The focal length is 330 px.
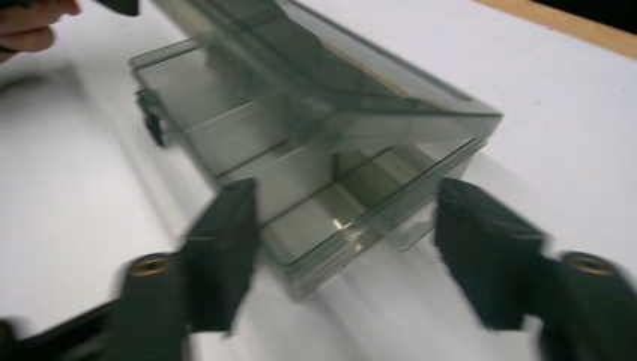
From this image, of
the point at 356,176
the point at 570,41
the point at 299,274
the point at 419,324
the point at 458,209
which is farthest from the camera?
the point at 570,41

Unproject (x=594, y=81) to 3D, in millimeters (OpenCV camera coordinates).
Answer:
(221, -79, 259)

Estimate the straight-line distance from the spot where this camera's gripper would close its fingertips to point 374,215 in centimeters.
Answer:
2.9

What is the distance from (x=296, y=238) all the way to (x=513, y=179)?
0.137 metres

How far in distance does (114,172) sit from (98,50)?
180 millimetres

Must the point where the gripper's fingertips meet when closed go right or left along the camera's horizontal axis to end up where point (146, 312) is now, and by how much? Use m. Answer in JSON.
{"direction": "left", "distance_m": 0.037}

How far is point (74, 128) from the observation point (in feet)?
0.789

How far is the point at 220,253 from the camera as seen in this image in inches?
2.59

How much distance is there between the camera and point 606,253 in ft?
0.547

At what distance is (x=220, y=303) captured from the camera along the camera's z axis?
6.9 cm

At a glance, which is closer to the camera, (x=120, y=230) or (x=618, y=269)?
(x=618, y=269)

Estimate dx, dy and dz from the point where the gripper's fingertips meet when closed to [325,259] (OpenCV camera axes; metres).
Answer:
(-0.006, 0.025, 0.020)

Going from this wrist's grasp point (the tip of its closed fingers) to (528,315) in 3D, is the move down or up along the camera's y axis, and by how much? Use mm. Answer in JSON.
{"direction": "down", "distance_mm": 23}

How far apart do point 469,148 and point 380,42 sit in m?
0.190

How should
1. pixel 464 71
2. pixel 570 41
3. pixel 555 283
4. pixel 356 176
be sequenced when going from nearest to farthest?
pixel 555 283 → pixel 356 176 → pixel 464 71 → pixel 570 41

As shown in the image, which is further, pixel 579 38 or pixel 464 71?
pixel 579 38

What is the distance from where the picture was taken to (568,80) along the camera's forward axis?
0.262 m

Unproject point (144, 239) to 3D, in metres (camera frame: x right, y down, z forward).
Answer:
(-0.095, 0.033, 0.178)

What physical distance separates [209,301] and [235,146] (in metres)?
0.139

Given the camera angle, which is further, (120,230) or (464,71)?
(464,71)

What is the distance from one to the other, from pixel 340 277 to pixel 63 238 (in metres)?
0.154

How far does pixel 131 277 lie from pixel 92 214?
161 mm

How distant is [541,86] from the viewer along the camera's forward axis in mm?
258

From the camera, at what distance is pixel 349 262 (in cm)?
16.3

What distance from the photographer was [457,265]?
0.085 metres

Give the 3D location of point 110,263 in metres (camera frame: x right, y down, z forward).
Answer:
(-0.108, 0.044, 0.170)

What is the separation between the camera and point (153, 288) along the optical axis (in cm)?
5.9
